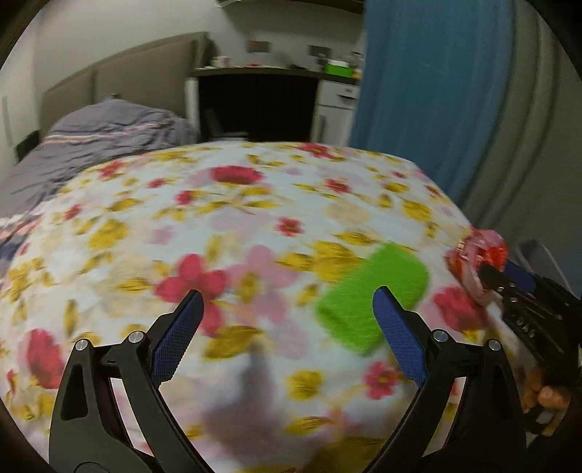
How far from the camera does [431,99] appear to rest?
1.629ft

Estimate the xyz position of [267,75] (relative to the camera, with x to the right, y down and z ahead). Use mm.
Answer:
(-123, -901, 1038)

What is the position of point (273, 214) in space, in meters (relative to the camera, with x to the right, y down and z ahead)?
(-0.018, -0.020, 0.254)

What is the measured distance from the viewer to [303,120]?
3.850ft

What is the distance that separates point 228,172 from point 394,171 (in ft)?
1.017

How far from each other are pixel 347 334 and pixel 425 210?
9.92 inches

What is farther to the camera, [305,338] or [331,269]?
[331,269]

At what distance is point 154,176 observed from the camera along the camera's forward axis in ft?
0.989

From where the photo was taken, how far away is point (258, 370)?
129mm

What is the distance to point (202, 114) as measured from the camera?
1.077 m

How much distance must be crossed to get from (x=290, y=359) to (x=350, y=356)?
0.044 m

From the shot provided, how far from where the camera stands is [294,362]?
0.444 feet

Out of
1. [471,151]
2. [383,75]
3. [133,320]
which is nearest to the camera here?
[133,320]

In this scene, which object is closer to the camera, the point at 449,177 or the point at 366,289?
the point at 366,289

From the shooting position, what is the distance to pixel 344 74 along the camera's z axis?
114.2 centimetres

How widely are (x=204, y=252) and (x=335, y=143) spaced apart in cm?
118.7

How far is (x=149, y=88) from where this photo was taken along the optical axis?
99.3cm

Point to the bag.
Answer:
(476,262)
